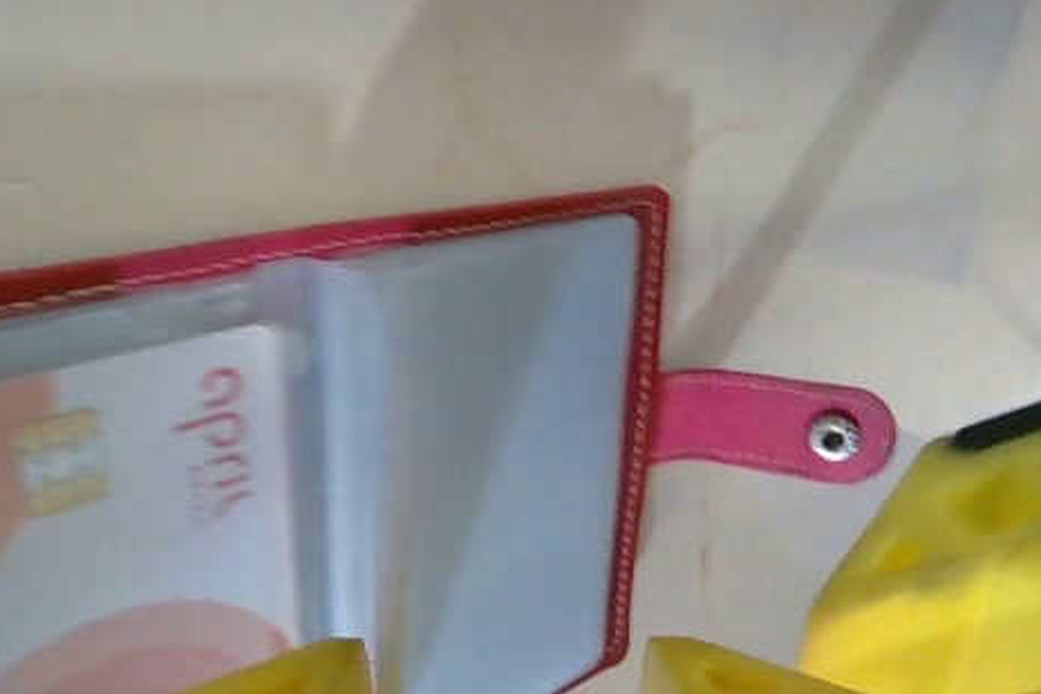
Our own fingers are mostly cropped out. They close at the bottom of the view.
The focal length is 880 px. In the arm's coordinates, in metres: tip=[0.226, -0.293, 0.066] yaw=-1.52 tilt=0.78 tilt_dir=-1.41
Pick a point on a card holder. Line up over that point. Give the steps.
Card holder: at (473, 383)
Spot straight below the gripper: (299, 536)
Gap right in the image ~ 0.032 m
Gap up in the image ~ 0.013 m
Image right, in the arm's axes = (cos(yaw), sin(yaw)) = (cos(-1.52), sin(-1.52)) = (0.051, -0.999)
Image up, in the arm's axes = (-sin(yaw), cos(yaw)) = (0.999, 0.051)
Move = gap right * image right + gap up * image up = 0.032 * (0.051, -0.999) + 0.013 * (0.999, 0.051) = (0.015, -0.031) m
Goal = tip + move = (0.226, -0.293) + (0.015, -0.031) = (0.241, -0.324) m
Length of the move = sqrt(0.015**2 + (-0.031)**2) = 0.034 m
Lined up before the move (within 0.02 m)? 0.034 >= 0.02, so no
